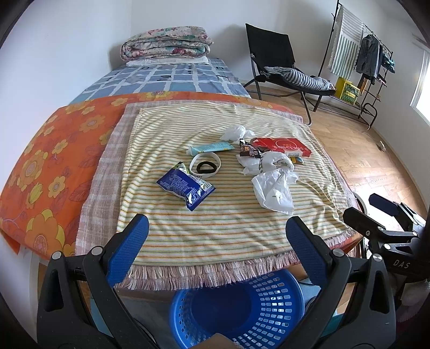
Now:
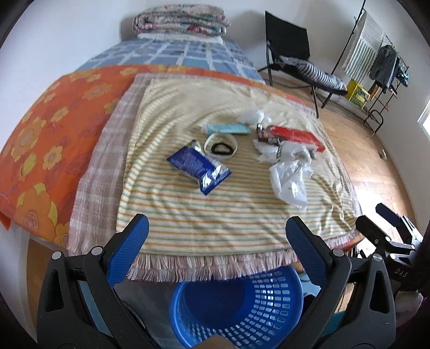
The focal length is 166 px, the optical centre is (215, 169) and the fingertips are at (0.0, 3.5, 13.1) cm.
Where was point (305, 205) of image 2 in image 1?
[292, 211]
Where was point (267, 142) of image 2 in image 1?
[249, 155]
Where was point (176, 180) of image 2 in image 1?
[166, 199]
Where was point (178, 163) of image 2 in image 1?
[166, 184]
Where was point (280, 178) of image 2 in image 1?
[263, 188]
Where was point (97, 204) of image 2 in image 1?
[98, 225]
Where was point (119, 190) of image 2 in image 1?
[117, 212]
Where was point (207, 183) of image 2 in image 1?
[193, 200]
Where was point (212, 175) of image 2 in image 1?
[197, 192]
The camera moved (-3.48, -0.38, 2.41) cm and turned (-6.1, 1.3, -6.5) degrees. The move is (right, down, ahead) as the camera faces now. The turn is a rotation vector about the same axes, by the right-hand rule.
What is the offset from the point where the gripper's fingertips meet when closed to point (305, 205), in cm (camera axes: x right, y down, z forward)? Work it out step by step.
Same point in image 1: (292, 211)
Lens distortion: too large to triangulate
Depth by eye ≈ 26.1 cm
Right of the camera ≈ 16.2 cm
Down from the camera ≈ 6.5 cm
Offset = (right, down, depth) − fingertips = (16.2, 6.5, 26.1) − (0.0, 3.5, 13.1) = (16.2, 3.0, 13.0) cm
Would the fingertips close on that exact spot? no
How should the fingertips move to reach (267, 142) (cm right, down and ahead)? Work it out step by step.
Same point in image 1: (249, 155)
Lens distortion: too large to triangulate
Depth by eye ≈ 31.0 cm
Right of the camera ≈ 10.1 cm
Down from the camera ≈ -5.2 cm
Offset = (right, down, depth) − fingertips = (10.1, -5.2, 31.0) − (0.0, 3.5, 13.1) = (10.1, -8.7, 17.9) cm
Would the fingertips close on that exact spot? no
